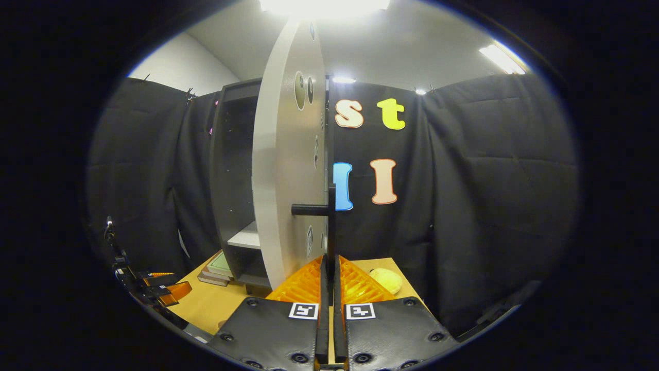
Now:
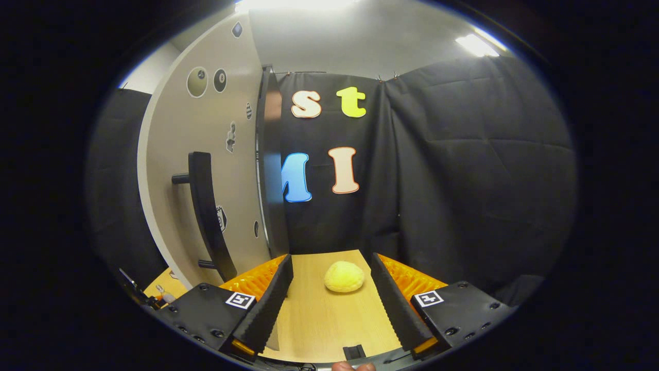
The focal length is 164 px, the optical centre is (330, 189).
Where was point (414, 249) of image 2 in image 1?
[443, 258]
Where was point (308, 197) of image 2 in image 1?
[349, 206]
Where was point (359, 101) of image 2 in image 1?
[398, 113]
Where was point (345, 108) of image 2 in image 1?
[386, 120]
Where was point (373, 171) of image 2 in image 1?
[410, 183]
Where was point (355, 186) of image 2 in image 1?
[394, 198]
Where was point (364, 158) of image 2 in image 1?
[402, 171]
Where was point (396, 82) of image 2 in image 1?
[433, 96]
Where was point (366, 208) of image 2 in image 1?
[401, 219]
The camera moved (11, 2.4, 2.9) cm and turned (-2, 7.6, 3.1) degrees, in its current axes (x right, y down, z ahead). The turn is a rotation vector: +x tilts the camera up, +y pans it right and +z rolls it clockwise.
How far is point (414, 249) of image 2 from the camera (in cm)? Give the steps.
In image 1: (443, 258)
Lens distortion: too large to triangulate
Depth by eye: about 79.0 cm
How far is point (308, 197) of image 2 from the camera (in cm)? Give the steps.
In image 1: (349, 206)
Lens distortion: small
With the camera's turn undone = (349, 206) rotated by (2, -7.6, -3.1) degrees = (328, 200)
Disparity in x = 328 - 308 = 20 px
Pixels from centre = 328 - 330 = -2 px
Depth = (focal length * move right - pixels from centre * move ahead) / disparity = (164 * 11 - (-2) * 2.9) / 20 = (1804 - (-5.8)) / 20 = 1809.8 / 20 = 90.5 cm
